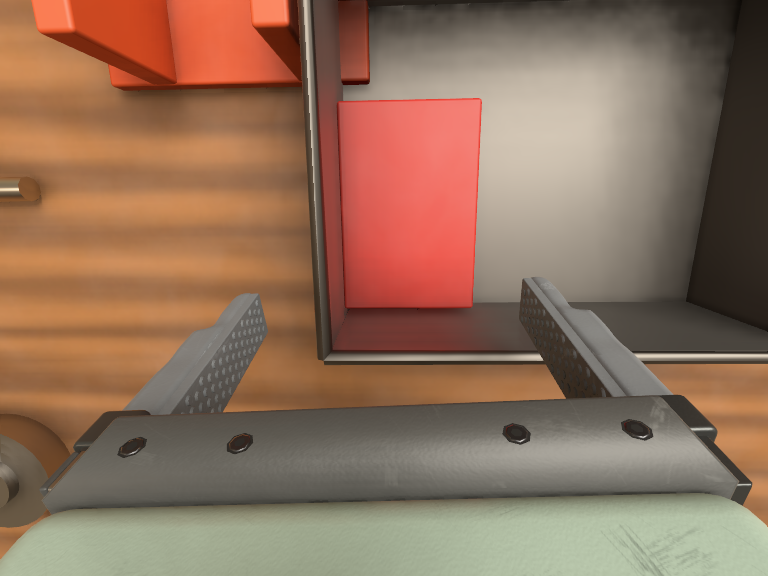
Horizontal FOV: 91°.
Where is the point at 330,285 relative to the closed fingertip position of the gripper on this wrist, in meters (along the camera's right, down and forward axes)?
(-0.029, -0.009, 0.023)

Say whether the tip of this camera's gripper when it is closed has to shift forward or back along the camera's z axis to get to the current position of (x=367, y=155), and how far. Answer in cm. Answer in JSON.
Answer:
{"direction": "forward", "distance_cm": 4.9}

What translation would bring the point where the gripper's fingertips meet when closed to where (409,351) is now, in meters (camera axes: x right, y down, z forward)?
(0.010, 0.023, 0.021)

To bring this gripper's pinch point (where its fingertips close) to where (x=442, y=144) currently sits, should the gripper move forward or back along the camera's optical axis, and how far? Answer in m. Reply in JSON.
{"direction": "forward", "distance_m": 0.047}

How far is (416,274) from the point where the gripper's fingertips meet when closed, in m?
0.07

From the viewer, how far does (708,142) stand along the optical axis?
0.782ft

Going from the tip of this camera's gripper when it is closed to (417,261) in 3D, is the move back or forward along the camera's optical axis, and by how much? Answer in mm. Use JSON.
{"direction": "forward", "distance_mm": 63}

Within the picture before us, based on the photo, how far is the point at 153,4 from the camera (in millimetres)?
207

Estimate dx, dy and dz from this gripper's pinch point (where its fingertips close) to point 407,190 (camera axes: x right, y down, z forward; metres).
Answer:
(0.011, -0.064, 0.053)

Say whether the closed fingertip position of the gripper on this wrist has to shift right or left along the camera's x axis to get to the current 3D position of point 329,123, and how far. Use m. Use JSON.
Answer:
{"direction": "left", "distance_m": 0.030}

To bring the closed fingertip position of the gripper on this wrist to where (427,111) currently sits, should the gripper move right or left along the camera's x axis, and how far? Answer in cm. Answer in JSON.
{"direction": "right", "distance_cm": 2.1}

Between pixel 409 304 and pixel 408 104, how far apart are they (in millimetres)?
114

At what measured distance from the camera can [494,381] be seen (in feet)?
0.94

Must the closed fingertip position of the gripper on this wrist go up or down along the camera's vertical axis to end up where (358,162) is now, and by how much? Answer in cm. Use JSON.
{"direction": "up", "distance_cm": 7.9}

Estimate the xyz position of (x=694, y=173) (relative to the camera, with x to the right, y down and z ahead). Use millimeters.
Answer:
(200, -74, 243)

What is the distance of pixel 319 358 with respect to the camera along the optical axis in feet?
0.60

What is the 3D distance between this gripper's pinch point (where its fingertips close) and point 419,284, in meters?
0.07

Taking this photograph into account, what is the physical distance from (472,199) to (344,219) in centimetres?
7.5

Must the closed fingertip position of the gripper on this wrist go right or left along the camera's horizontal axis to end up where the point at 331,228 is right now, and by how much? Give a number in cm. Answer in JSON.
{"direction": "left", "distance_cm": 2.9}

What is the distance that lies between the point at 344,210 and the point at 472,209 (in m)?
0.07
